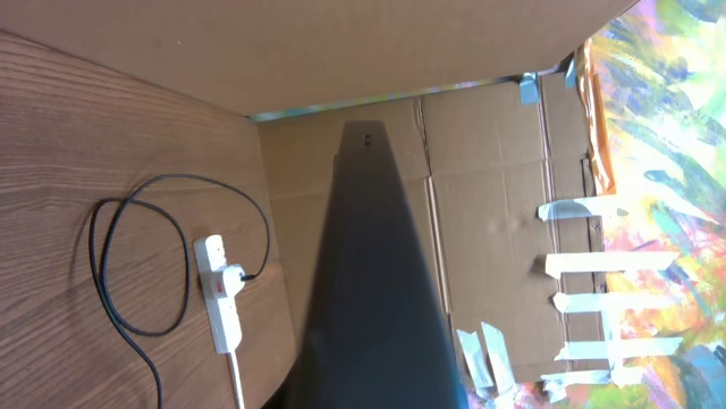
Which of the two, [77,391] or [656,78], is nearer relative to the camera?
[77,391]

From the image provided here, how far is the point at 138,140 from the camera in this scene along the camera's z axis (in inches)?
20.65

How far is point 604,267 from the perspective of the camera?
946mm

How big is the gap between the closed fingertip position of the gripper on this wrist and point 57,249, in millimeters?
425

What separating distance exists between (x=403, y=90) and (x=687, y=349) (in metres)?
0.988

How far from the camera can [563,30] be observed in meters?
0.657

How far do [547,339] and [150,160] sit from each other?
100.7cm

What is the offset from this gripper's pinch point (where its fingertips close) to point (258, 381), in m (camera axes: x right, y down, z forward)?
(-0.227, 0.345, 0.694)

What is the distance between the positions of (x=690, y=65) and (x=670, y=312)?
0.620 m

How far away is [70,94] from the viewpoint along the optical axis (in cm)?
42.1

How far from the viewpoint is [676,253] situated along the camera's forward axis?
926mm

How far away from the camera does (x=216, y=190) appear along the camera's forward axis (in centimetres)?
72.8

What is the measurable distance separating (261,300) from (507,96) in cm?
79.4

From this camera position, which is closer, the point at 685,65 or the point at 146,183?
the point at 146,183

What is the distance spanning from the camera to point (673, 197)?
0.918 meters

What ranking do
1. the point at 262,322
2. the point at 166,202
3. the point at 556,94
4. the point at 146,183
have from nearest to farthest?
1. the point at 146,183
2. the point at 166,202
3. the point at 262,322
4. the point at 556,94

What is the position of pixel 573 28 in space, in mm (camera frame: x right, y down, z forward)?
(379, -318, 660)

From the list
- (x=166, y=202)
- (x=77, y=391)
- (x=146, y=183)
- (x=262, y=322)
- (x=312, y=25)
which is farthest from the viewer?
(x=262, y=322)

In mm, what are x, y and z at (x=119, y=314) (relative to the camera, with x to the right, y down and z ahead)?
(-298, 133, 445)

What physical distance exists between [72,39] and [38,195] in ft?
0.575

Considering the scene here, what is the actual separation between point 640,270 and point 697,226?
17.3cm

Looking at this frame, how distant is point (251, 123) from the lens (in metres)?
0.965

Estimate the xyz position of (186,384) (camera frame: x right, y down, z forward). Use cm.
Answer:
(-26.7, 27.0, 54.9)

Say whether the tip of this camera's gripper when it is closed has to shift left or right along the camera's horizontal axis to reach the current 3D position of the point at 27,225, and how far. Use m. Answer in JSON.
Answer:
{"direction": "left", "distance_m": 0.323}

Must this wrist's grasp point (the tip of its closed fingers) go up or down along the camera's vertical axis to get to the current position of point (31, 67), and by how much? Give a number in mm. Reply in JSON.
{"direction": "up", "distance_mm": 176}

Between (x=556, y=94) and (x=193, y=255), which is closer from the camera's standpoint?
(x=193, y=255)

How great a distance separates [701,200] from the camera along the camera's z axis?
0.912 metres
